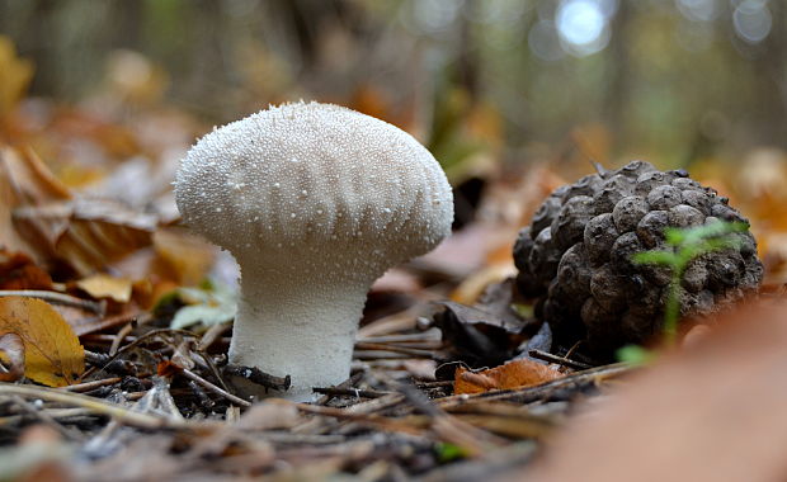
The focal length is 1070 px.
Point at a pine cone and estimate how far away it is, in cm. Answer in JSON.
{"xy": [606, 247], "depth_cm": 19.9}
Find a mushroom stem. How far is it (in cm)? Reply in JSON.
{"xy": [297, 330], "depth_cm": 21.8}
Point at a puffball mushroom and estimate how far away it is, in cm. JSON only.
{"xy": [310, 228], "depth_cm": 20.0}
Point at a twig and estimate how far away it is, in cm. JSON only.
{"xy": [541, 388], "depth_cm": 17.3}
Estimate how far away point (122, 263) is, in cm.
28.5
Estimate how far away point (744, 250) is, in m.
0.20
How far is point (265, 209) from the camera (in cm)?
19.6
